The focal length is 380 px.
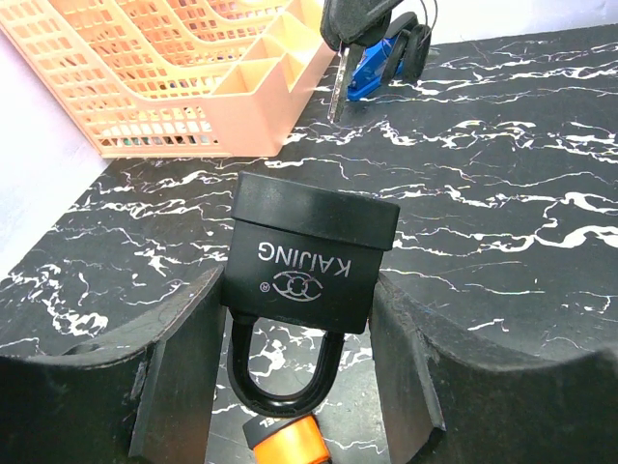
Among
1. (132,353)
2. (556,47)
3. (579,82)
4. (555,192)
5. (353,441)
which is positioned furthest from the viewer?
(556,47)

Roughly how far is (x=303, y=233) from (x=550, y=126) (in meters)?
0.392

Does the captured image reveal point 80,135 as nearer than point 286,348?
No

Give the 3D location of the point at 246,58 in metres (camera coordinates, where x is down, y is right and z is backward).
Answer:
(-0.237, -0.074, -0.507)

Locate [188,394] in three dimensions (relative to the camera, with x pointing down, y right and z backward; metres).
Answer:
(0.042, -0.029, -0.098)

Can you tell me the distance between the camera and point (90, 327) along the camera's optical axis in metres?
0.368

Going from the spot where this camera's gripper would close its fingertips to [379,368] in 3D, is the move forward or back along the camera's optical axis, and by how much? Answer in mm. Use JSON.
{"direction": "back", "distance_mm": 28}

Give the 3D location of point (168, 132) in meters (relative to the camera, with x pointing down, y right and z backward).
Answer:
(-0.139, -0.183, -0.516)

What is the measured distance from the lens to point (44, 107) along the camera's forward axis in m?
0.519

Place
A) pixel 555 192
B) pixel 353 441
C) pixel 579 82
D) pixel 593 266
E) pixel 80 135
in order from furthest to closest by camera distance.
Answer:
pixel 80 135 > pixel 579 82 > pixel 555 192 > pixel 593 266 > pixel 353 441

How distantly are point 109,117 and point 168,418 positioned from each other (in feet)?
1.805

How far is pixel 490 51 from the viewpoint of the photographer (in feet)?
1.715

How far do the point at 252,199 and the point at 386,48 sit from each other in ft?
1.568

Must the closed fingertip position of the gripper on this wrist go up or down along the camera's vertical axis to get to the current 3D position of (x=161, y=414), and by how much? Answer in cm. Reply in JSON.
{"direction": "down", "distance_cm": 1.9}

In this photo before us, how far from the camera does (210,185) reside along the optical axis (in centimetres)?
47.7

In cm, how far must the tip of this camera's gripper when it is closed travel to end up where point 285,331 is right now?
17.2

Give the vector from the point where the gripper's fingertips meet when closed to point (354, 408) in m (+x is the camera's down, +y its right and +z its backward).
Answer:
(0.099, 0.038, -0.107)

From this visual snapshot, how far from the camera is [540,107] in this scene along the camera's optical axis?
0.417 metres

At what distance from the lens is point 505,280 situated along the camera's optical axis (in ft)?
0.953

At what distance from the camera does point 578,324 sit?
0.838ft

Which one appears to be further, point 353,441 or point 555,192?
point 555,192

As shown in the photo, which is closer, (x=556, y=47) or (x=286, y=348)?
(x=286, y=348)

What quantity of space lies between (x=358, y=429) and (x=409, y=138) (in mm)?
318

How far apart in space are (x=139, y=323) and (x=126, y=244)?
38.5 cm

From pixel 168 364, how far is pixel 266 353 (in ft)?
0.747

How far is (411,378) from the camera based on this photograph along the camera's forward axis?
0.085m

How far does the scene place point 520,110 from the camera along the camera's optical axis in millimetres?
422
